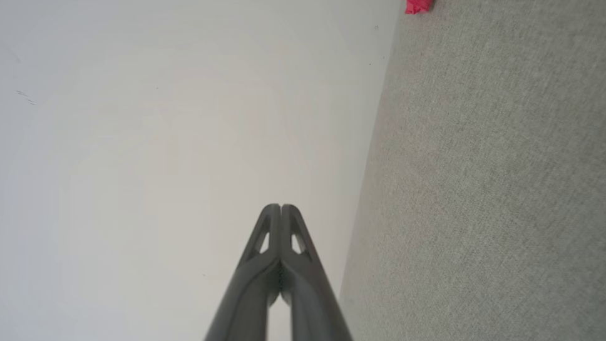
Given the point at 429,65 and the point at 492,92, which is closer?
the point at 492,92

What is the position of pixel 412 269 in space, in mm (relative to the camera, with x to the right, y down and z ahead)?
(91, 82, 267)

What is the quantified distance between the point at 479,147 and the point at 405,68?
132 mm

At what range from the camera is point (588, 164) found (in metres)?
0.129

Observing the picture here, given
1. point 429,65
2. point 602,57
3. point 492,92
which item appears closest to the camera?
point 602,57

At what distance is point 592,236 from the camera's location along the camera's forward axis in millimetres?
128

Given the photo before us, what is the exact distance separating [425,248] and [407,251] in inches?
1.25

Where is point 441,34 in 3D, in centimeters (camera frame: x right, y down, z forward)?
(10.2, -10.0, 23.0)

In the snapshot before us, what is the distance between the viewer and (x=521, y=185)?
160mm

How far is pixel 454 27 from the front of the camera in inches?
8.44

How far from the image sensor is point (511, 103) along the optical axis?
16.6 centimetres

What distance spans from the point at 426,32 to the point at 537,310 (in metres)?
0.206

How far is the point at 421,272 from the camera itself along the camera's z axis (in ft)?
0.827

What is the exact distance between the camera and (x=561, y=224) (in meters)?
0.140

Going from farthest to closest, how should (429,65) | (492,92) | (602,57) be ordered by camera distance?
(429,65)
(492,92)
(602,57)

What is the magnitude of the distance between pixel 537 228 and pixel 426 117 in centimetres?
11.9

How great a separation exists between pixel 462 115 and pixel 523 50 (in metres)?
0.054

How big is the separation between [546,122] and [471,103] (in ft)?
0.179

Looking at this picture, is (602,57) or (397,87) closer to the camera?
(602,57)

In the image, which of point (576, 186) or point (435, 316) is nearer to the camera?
point (576, 186)

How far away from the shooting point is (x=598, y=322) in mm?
125

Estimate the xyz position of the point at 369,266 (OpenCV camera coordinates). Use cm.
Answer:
(7.8, 11.3, 37.6)

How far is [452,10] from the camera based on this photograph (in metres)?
0.217
